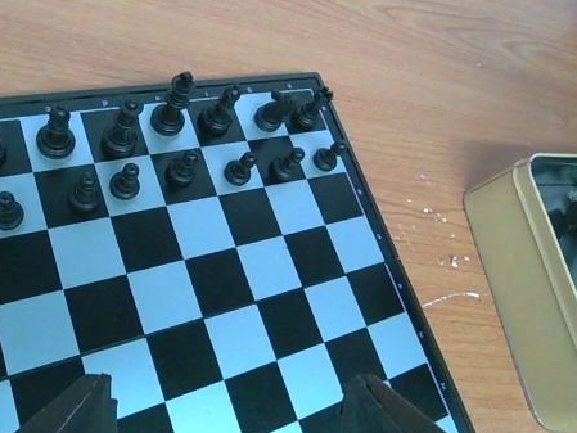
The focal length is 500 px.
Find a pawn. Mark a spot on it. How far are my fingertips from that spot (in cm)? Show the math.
Where the fingertips would meet: pixel (230, 409), depth ≈ 9.5 cm
Pawn: pixel (325, 158), depth ≈ 31.8 cm
Forward = object depth - fingertip depth = 31.8 - 9.5 = 22.3 cm
Right of the fingertips ≈ 6.3 cm
Down from the fingertips ≈ -7.7 cm
Total distance = sqrt(forward^2 + right^2 + down^2) = sqrt(22.3^2 + 6.3^2 + (-7.7)^2) = 24.4 cm
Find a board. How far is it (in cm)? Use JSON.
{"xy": [229, 303], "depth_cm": 26.5}
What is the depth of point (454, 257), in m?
0.356
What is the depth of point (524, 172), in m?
0.332
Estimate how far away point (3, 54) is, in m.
0.290
